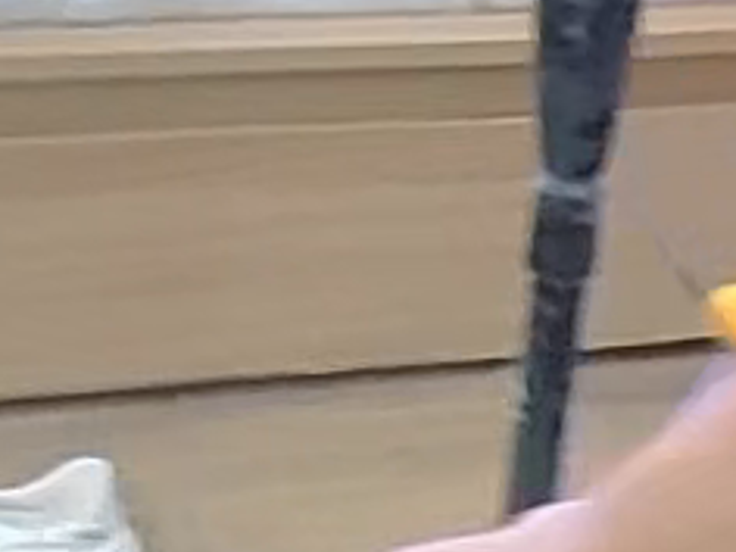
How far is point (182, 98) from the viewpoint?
61.23 inches

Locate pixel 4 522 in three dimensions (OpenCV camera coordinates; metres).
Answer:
(-0.287, 0.194, 1.389)

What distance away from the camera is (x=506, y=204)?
1.679 m

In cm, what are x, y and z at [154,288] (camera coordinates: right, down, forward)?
(-20.0, 1.1, 163.9)

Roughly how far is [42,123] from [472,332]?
19.00 inches

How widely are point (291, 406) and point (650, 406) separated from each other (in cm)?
37.1

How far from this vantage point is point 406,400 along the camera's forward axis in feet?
5.563

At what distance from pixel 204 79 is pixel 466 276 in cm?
33.7

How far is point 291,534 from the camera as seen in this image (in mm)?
1567

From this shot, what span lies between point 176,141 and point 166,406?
258mm

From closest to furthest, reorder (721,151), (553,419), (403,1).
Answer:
(553,419), (403,1), (721,151)

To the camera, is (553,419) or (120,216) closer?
(553,419)

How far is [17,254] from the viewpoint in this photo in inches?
62.43

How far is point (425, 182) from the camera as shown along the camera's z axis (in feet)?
5.420

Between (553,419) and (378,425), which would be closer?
(553,419)

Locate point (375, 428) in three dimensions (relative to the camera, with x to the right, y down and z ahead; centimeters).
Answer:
(0.7, 14.5, 166.8)

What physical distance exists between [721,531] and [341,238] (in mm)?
1384

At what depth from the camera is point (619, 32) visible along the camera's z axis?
3.221 ft

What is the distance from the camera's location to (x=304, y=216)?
164.2cm

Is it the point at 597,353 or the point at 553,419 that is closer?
the point at 553,419

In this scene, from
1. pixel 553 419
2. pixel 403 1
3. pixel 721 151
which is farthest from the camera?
pixel 721 151

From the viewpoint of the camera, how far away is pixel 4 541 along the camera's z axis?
1379 millimetres

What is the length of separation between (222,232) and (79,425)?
8.69 inches
